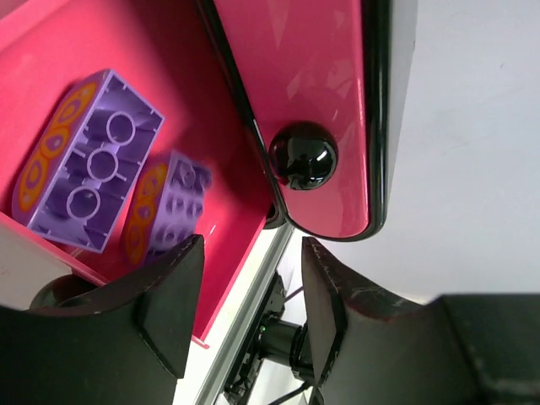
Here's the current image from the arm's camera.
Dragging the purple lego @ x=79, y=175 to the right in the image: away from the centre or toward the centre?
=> toward the centre
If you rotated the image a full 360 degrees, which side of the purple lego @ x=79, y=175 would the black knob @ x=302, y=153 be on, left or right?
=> right
